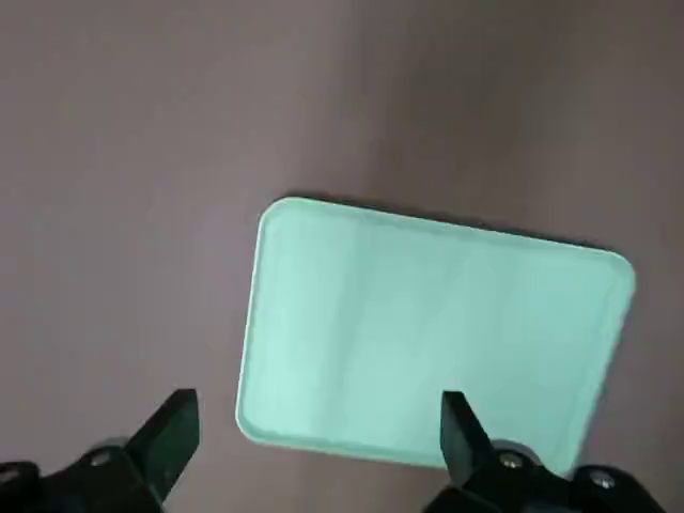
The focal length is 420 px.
the depth at the point at (564, 243)?
I'd estimate 408 mm.
Report the depth value at the point at (612, 306).
The depth is 432 mm.
The point at (476, 187) is how far from the camera?
It's about 400 mm away.
From the camera, how far is the point at (373, 356)?
About 436 mm from the camera.
How far away from the viewer does the point at (550, 247) sit?
Approximately 417 mm.
In this picture, how far from the camera is the point at (34, 261)?
It's about 406 mm away.
